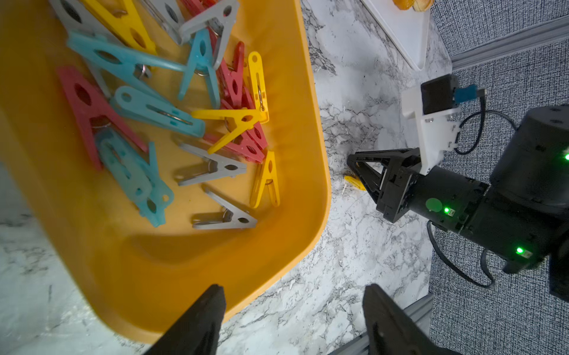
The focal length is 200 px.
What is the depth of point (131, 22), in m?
0.124
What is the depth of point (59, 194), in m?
0.084
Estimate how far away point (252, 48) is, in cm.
18.1
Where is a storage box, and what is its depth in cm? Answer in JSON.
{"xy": [141, 270], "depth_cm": 13.4}
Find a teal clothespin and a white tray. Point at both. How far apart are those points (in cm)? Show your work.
Teal clothespin: at (135, 105), depth ≈ 12.0 cm
White tray: at (404, 25), depth ≈ 38.9 cm
Difference in the image plane ≈ 40.0 cm
Depth difference = 38.9 - 12.0 = 26.9 cm
Total distance = √(difference in the image plane² + depth difference²) = √(40.0² + 26.9²) = 48.2 cm
